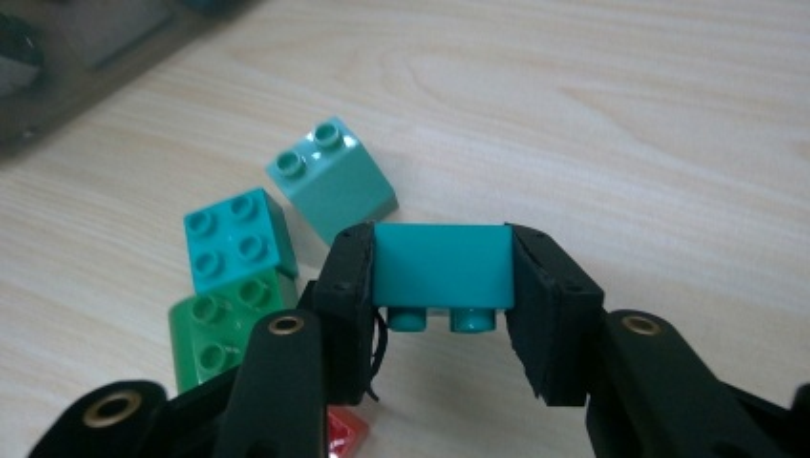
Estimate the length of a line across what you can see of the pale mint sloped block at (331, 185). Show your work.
Actual size ≈ 3.1 cm
Edge pixels: (298, 211), (369, 157)
Apparent size = √((369 - 298)² + (211 - 157)²) = 89 px
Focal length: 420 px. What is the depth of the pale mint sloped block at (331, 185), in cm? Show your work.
Distance from the camera = focal length · actual size / apparent size = 420 · 3.1 / 89 = 14.6 cm
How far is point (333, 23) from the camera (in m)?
0.20
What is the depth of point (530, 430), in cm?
13.1
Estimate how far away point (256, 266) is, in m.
0.14
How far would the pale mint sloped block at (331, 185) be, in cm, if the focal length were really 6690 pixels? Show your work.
Distance from the camera = focal length · actual size / apparent size = 6690 · 3.1 / 89 = 233.0 cm
